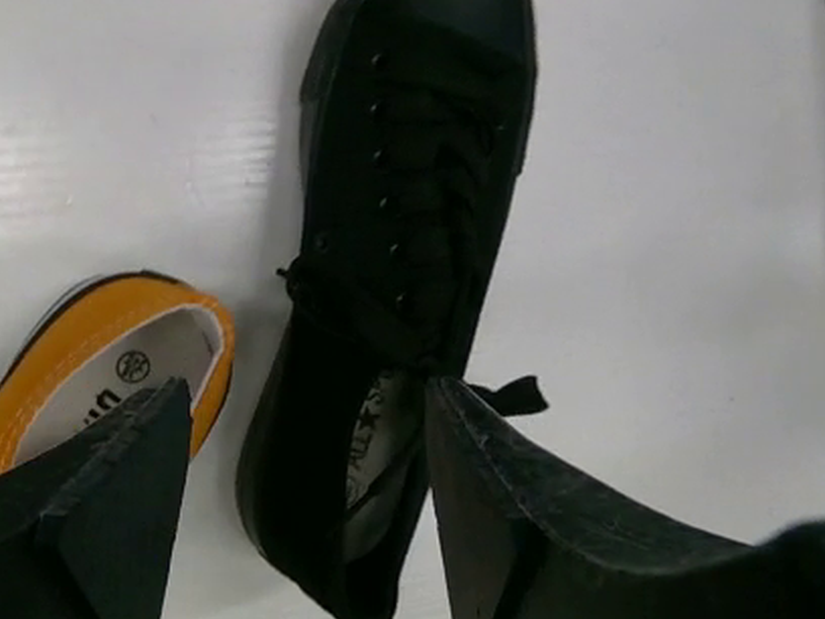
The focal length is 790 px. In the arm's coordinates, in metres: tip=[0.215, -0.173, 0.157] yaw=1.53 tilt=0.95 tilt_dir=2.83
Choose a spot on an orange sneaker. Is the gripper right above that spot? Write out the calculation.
Orange sneaker: pixel (102, 379)
Where the gripper would land: (210, 364)
Error right in the picture: about -0.028 m
Error up in the picture: about -0.007 m
Picture right, in the arm's axes = (cos(yaw), sin(yaw)) = (cos(1.53), sin(1.53)) = (0.041, 0.999)
Picture up, in the arm's axes = (-sin(yaw), cos(yaw)) = (-0.999, 0.041)
Move = error right * picture right + error up * picture up = -0.028 * (0.041, 0.999) + (-0.007) * (-0.999, 0.041) = (0.006, -0.028) m
Goal = tip + move = (0.215, -0.173) + (0.006, -0.028) = (0.221, -0.201) m
Distance to move = sqrt(0.006^2 + (-0.028)^2) = 0.029 m
Lined up (within 0.02 m)? 0.029 >= 0.02, so no
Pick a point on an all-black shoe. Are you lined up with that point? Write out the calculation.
All-black shoe: pixel (403, 215)
Where the gripper would land: (210, 364)
Error right in the picture: about 0.066 m
Error up in the picture: about 0.047 m
Picture right, in the arm's axes = (cos(yaw), sin(yaw)) = (cos(1.53), sin(1.53)) = (0.041, 0.999)
Picture up, in the arm's axes = (-sin(yaw), cos(yaw)) = (-0.999, 0.041)
Move = error right * picture right + error up * picture up = 0.066 * (0.041, 0.999) + 0.047 * (-0.999, 0.041) = (-0.044, 0.068) m
Goal = tip + move = (0.215, -0.173) + (-0.044, 0.068) = (0.171, -0.105) m
Distance to move = sqrt((-0.044)^2 + 0.068^2) = 0.081 m
Lined up (within 0.02 m)? 0.081 >= 0.02, so no
